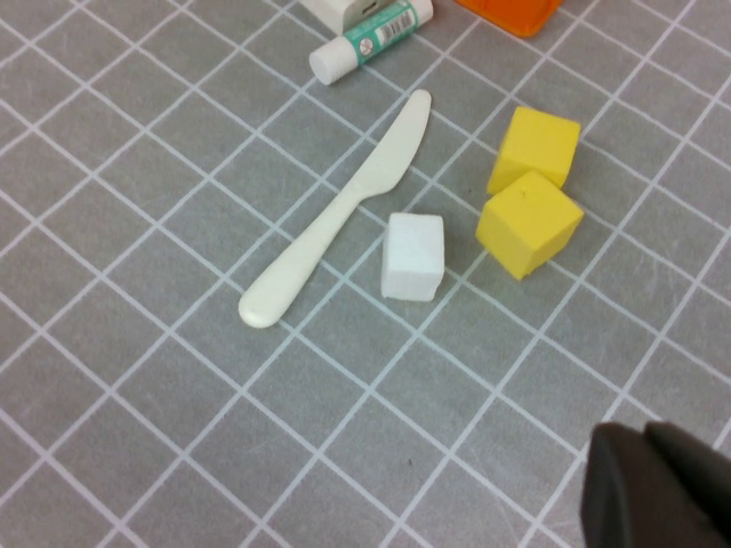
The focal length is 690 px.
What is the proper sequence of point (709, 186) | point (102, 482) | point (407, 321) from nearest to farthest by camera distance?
point (102, 482), point (407, 321), point (709, 186)

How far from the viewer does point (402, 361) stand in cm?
34.8

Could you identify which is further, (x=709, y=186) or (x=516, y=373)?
(x=709, y=186)

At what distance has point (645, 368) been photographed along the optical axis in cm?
35.5

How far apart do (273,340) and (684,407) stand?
0.21m

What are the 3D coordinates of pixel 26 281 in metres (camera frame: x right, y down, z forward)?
(-0.171, -0.004, 0.356)

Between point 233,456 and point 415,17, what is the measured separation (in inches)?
11.05

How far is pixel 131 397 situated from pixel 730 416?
294 millimetres

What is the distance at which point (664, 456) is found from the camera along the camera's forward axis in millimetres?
102

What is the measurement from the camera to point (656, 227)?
1.278ft

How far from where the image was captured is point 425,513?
32.0cm

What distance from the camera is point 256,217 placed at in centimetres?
37.6

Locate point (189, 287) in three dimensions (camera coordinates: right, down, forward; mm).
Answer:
(-90, -1, 358)

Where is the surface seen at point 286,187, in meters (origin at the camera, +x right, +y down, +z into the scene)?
(-0.043, -0.057, 0.385)

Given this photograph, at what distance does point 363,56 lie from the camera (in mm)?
417

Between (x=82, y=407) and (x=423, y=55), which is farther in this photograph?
(x=423, y=55)

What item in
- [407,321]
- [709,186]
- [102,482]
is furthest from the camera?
[709,186]

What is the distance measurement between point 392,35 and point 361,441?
245 millimetres

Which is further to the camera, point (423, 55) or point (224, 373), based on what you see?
point (423, 55)

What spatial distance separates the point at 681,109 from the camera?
16.74 inches

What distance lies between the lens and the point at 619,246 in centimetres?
38.3

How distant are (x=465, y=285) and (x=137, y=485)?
18.8 cm

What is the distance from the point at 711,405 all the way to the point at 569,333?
0.08 meters
